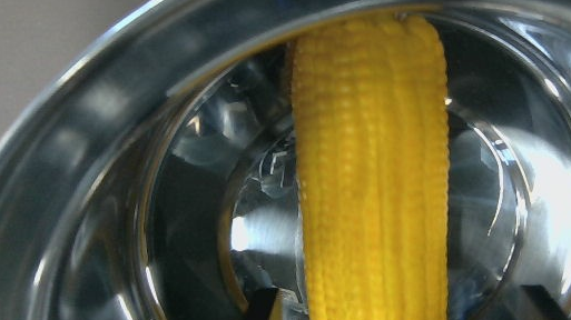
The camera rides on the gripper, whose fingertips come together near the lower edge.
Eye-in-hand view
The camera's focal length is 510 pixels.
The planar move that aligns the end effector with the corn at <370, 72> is 0.3 inches left and 2.9 inches up.
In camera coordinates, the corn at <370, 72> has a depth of 5.9 inches.
